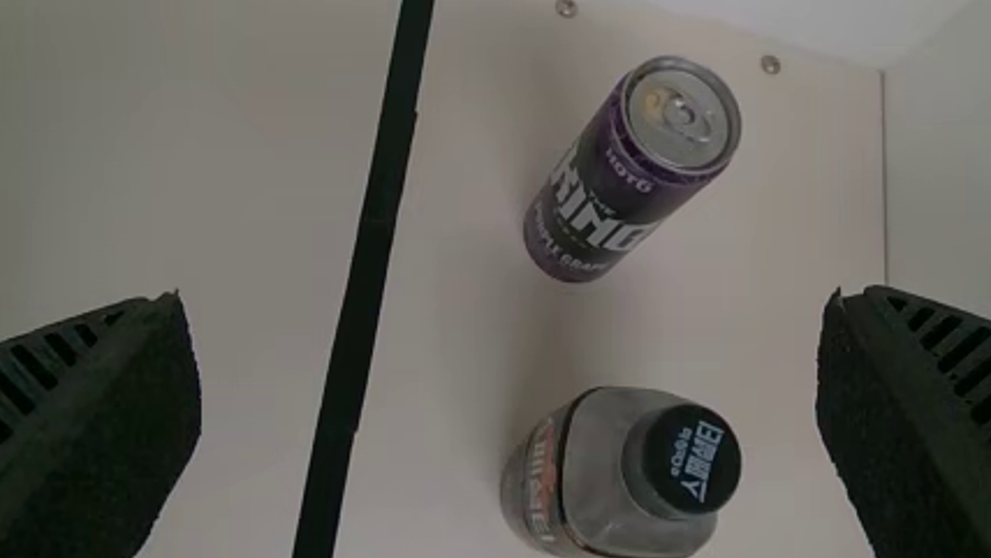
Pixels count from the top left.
breadth of the can:
5.4 centimetres
real distance the can @ (619, 179) to the bottle @ (596, 480):
12.6 centimetres
depth reading for the can:
38.7 centimetres
depth of the bottle:
33.9 centimetres
